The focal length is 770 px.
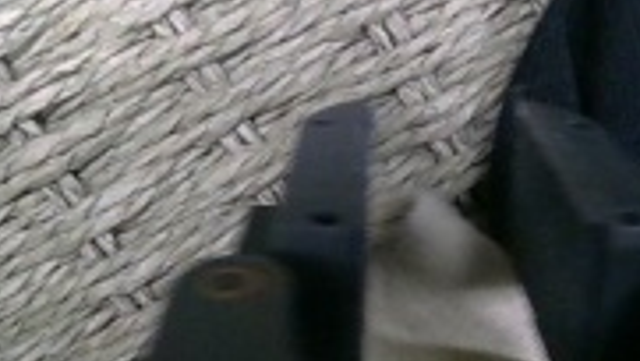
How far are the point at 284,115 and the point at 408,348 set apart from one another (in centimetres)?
4.5

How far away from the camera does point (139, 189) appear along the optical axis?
0.126 m

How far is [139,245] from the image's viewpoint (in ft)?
0.418

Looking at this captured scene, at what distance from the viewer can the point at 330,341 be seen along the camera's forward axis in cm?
7.9

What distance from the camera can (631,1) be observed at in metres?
0.109

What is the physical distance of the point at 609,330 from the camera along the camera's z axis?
0.247ft

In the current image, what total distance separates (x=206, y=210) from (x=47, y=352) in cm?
3.5

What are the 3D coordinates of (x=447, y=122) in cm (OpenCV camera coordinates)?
(2.1, -1.0, 12.4)

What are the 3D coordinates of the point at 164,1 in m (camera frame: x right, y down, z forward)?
(-0.023, -0.027, 0.120)

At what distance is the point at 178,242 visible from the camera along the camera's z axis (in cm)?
12.8

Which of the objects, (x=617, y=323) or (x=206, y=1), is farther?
(x=206, y=1)

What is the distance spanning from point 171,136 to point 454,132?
45mm

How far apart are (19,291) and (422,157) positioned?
6.9cm

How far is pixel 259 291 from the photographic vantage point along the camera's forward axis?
73 millimetres

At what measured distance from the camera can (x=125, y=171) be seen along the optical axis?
125 mm

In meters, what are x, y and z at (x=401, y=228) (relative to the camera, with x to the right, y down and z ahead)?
(0.013, 0.007, 0.119)

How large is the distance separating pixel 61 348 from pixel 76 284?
0.037 feet

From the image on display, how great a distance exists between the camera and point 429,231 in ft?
0.364

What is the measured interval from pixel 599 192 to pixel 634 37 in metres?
0.041

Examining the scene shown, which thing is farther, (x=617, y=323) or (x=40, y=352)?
(x=40, y=352)

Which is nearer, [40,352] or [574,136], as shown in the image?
[574,136]
